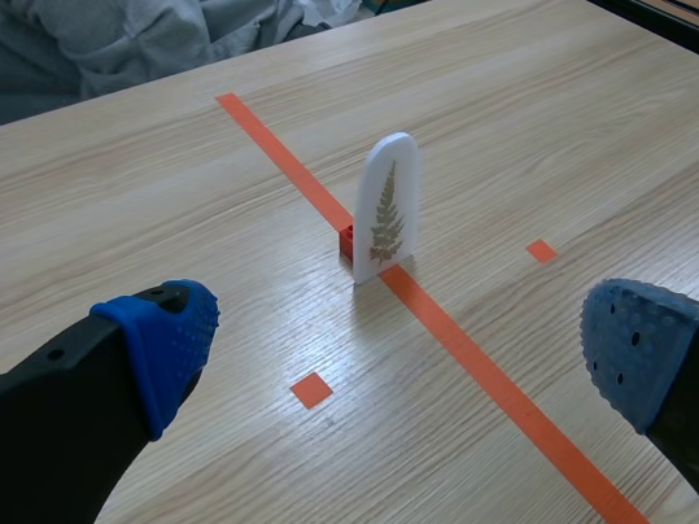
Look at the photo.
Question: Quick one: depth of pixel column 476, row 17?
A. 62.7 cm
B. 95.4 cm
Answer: A. 62.7 cm

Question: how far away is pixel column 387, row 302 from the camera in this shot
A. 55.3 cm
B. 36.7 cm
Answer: B. 36.7 cm

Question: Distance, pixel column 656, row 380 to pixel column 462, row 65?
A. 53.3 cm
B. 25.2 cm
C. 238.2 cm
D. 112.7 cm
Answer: A. 53.3 cm

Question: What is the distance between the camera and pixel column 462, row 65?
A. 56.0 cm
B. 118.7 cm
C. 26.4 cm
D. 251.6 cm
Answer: A. 56.0 cm

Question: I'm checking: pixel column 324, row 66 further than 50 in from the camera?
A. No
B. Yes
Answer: A. No

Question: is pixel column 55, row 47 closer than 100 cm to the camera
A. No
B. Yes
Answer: B. Yes

